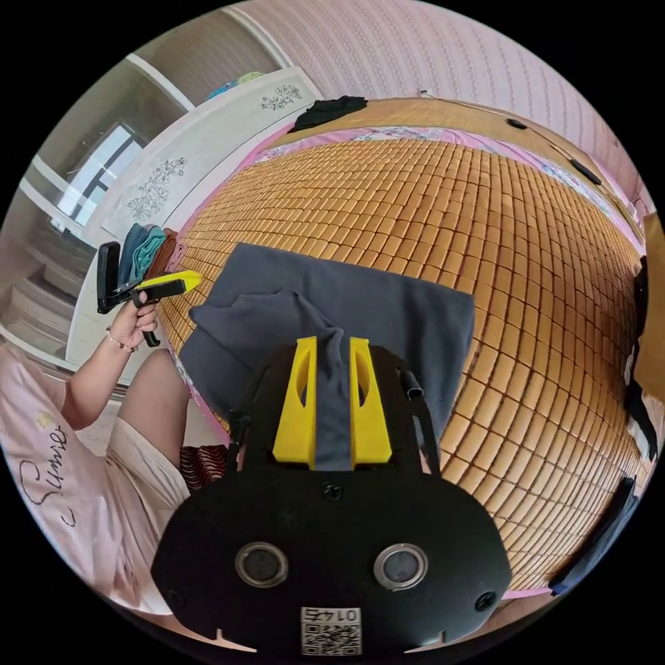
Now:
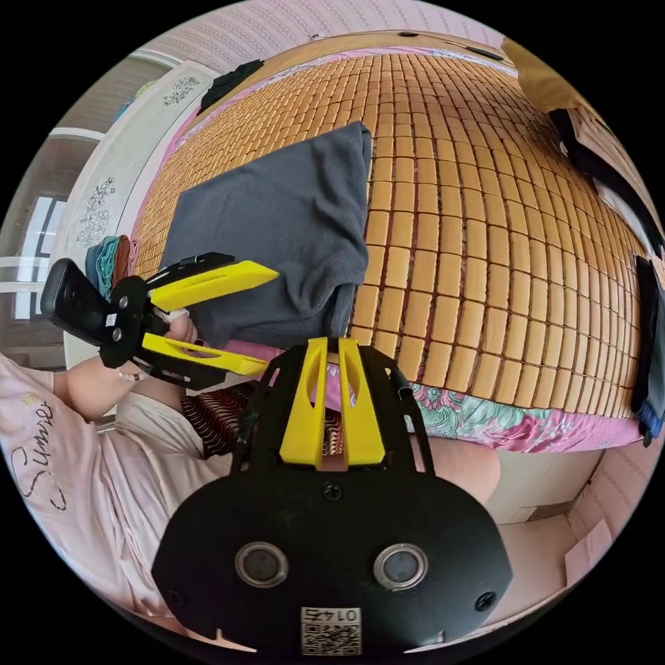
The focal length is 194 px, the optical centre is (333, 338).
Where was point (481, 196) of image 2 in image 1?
[530, 456]
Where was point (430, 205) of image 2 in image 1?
[486, 458]
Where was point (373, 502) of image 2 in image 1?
on the gripper
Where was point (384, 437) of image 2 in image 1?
on the gripper
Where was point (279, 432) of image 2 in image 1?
on the gripper
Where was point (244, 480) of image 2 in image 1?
on the gripper
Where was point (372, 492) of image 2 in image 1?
on the gripper
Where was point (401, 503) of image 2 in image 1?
on the gripper
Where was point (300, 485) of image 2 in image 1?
on the gripper
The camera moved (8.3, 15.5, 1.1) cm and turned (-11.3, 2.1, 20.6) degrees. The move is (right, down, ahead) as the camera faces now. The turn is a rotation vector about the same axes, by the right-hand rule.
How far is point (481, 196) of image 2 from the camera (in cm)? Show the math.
In image 1: (530, 456)
Lens distortion: too large to triangulate
Depth by eye ≈ 12.3 cm
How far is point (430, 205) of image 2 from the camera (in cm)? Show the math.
In image 1: (486, 458)
Lens distortion: too large to triangulate
Depth by eye ≈ 14.3 cm
